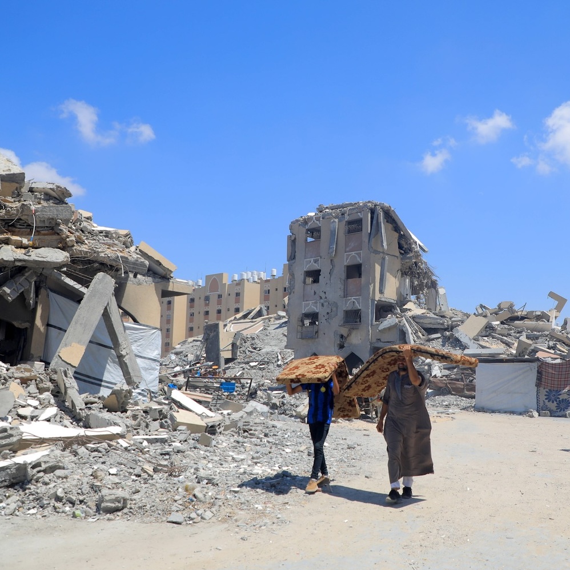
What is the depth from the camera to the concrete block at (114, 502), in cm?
575.8
